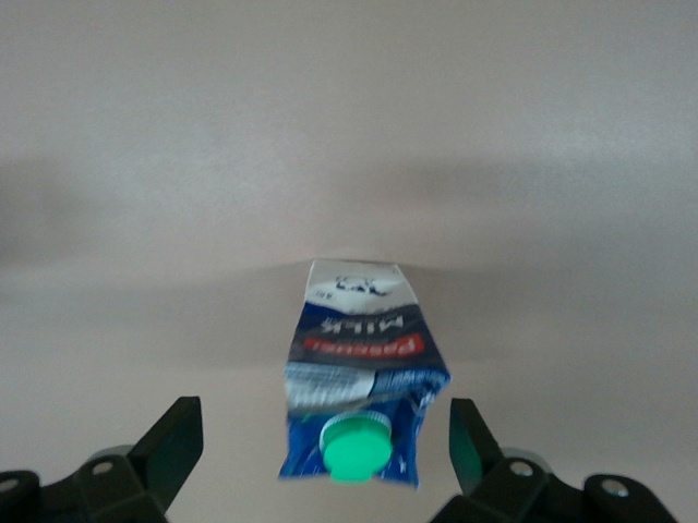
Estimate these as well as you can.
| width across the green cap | 3.0 centimeters |
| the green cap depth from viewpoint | 17.9 centimeters |
